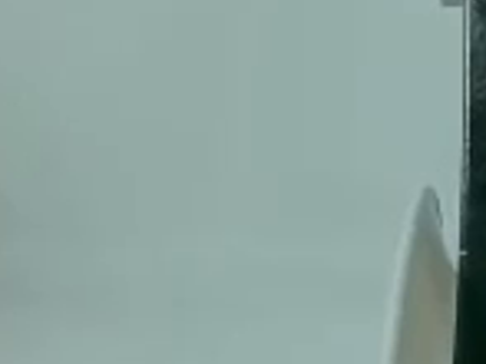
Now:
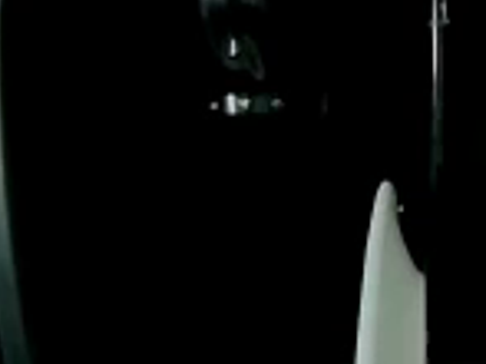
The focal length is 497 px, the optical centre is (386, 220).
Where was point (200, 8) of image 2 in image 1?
out of view
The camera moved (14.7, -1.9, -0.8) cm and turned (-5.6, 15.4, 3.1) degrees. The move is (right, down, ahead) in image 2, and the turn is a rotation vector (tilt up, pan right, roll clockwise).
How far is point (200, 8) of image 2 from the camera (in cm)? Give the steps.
Same point in image 1: out of view, so can't triangulate
Estimated depth ≈ 17.2 cm
